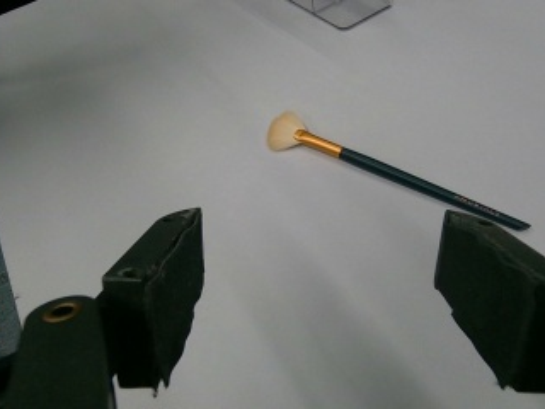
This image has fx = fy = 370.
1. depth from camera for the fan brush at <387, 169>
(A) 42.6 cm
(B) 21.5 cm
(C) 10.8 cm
B
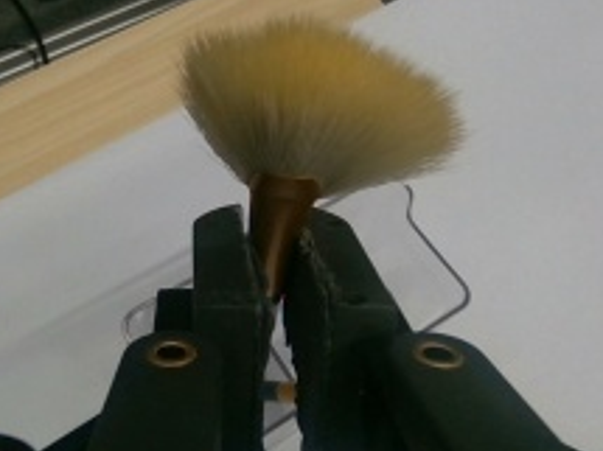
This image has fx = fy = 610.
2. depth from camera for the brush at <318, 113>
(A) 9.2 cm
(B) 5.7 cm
A
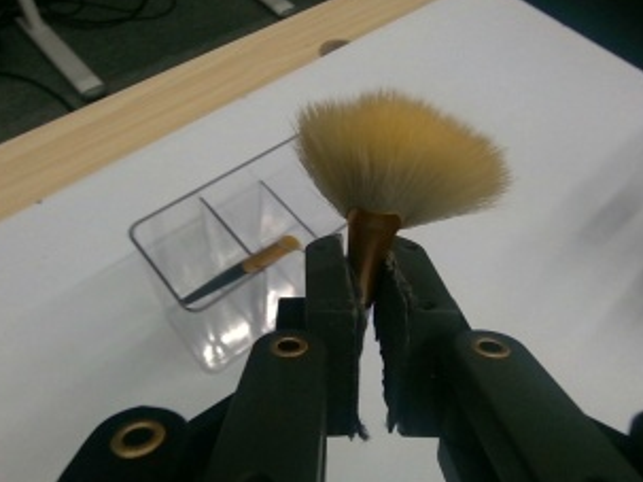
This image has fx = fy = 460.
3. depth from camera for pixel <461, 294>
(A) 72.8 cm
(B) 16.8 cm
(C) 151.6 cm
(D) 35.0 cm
D
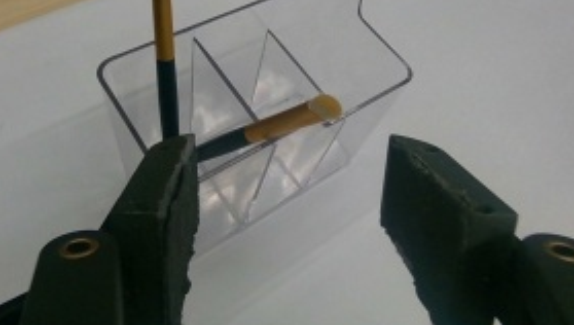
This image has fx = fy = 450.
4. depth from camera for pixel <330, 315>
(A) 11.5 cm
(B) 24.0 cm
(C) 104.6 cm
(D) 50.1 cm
B
